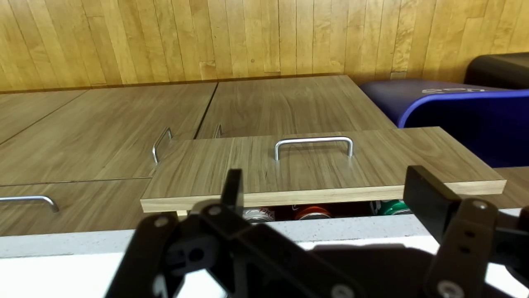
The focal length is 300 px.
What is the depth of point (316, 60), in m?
1.066
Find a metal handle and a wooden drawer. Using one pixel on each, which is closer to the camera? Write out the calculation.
Metal handle: at (325, 139), depth ~ 40.7 cm
Wooden drawer: at (276, 106), depth ~ 78.4 cm
Compare the depths: 40.7 < 78.4
Closer to the camera: metal handle
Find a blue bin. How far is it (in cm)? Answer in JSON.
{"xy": [480, 113], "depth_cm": 75.3}
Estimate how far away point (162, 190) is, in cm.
36.2
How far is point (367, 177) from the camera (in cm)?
36.1
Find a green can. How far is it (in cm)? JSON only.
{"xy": [391, 207], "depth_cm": 37.4}
